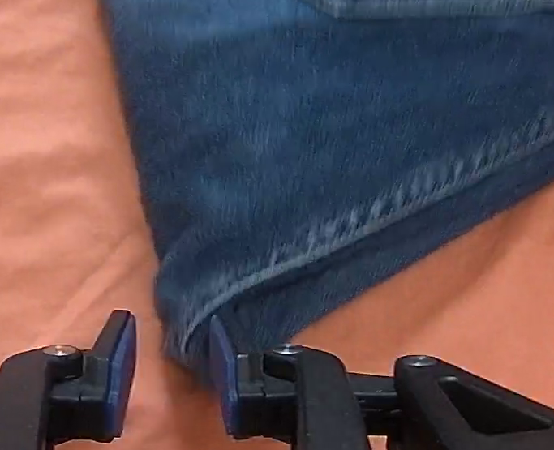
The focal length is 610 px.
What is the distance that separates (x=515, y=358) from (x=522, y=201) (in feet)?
0.23

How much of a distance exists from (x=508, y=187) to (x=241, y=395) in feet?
0.60

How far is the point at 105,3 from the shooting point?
0.24m

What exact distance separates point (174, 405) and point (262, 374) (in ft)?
0.25

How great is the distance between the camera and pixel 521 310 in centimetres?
23.2

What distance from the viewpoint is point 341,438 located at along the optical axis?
0.255ft

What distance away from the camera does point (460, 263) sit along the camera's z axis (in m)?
0.23

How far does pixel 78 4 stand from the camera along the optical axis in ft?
0.81

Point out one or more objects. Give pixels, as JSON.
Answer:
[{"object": "blue jeans", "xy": [340, 61]}]

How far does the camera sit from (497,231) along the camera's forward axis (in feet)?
0.79

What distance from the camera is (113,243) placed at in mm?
200

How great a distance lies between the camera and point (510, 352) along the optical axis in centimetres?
22.3

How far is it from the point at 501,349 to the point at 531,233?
0.184 feet

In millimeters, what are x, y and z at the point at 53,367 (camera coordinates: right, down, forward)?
(-37, 25, 94)

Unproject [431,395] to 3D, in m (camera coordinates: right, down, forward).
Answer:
(0.025, 0.027, 0.090)
